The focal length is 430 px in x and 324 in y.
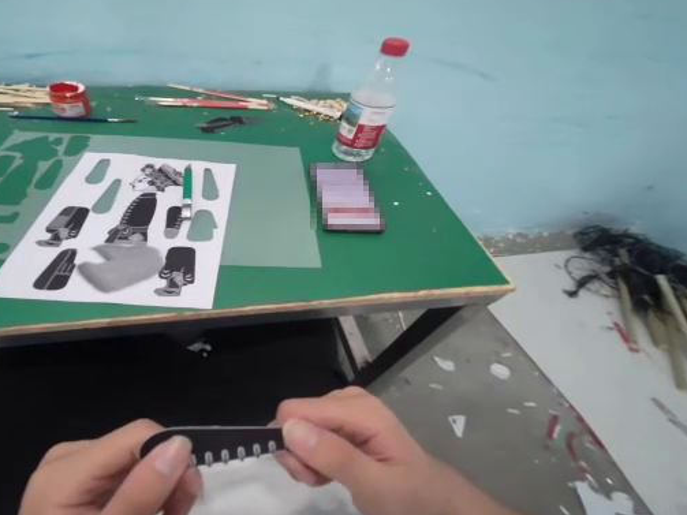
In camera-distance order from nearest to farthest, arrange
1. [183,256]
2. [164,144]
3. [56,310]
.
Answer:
[56,310], [183,256], [164,144]

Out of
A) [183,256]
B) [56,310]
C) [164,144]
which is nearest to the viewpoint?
[56,310]

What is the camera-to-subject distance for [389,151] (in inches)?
26.78

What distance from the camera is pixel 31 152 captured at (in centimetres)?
50.2

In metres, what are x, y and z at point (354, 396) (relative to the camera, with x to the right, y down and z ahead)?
(0.003, 0.100, 0.260)

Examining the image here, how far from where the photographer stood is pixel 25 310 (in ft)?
1.196

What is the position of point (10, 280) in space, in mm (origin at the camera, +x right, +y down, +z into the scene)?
(-321, 32, 377)

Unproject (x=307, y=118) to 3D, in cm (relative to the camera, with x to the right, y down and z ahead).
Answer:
(-6.4, -32.4, 71.7)

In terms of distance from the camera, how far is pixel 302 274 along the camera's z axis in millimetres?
470

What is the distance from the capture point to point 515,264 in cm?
168.5

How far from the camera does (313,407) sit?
0.244 m

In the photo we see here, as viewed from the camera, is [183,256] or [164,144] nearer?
[183,256]

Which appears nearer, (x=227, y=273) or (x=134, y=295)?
(x=134, y=295)

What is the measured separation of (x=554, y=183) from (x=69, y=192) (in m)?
1.405

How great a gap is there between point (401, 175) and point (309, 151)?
0.489 feet

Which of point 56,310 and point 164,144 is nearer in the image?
point 56,310

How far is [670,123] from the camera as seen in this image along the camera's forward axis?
3.987ft

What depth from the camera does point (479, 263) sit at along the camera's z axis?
0.541 meters

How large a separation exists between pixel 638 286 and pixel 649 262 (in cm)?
14.6

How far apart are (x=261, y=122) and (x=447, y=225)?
0.374m

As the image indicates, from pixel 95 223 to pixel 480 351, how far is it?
45.98 inches

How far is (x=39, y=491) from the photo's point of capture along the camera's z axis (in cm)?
19.0

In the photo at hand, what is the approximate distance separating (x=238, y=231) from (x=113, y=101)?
1.376 feet
